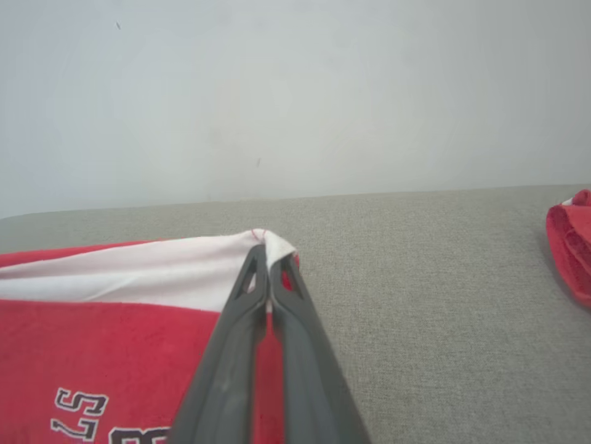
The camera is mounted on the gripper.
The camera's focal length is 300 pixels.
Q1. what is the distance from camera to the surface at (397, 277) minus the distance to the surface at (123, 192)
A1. -36.3 cm

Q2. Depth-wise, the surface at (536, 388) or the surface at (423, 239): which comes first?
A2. the surface at (536, 388)

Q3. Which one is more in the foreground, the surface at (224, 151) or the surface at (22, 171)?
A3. the surface at (224, 151)

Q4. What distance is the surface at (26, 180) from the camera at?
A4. 61.4 cm

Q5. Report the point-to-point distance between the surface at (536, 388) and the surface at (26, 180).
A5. 86.7 cm

